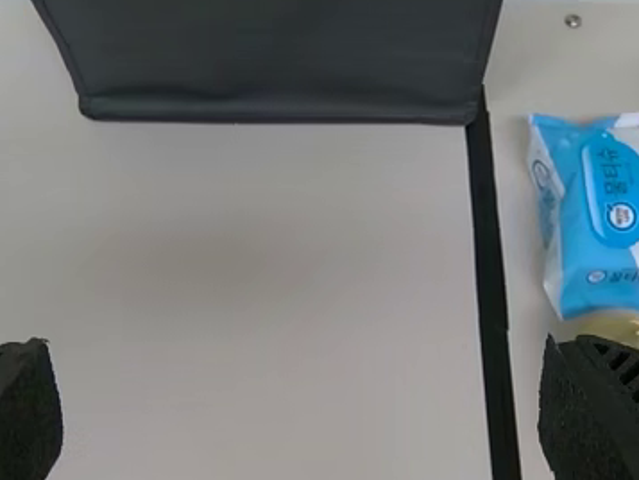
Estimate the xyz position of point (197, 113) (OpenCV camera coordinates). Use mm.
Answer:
(-90, -92, 538)

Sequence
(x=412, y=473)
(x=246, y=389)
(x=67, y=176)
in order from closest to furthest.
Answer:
(x=412, y=473) → (x=246, y=389) → (x=67, y=176)

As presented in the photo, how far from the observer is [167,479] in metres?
0.414

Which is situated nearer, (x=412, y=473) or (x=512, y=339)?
(x=412, y=473)

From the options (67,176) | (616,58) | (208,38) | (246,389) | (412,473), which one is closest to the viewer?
(412,473)

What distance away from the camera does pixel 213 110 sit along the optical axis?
0.537m

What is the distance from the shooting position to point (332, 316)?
465 mm

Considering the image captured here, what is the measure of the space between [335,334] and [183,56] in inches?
8.47

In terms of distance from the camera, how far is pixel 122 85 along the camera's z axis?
52.7cm

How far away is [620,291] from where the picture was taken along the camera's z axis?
0.440m

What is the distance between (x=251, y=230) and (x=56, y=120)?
178 mm

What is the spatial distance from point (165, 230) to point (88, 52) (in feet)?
0.428

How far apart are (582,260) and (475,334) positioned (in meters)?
0.082

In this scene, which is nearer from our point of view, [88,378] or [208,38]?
[88,378]

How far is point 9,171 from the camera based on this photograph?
0.526 m

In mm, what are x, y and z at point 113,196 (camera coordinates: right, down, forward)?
(-146, -30, 514)

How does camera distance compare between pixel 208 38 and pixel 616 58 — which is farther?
pixel 616 58

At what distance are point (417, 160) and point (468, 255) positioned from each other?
0.085 meters

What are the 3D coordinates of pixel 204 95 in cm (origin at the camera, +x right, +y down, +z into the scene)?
(-8.3, -10.5, 53.3)

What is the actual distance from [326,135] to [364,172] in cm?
4.3

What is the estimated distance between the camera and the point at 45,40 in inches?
23.11

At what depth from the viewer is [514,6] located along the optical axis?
60.0 centimetres

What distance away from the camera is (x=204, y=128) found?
0.542 meters
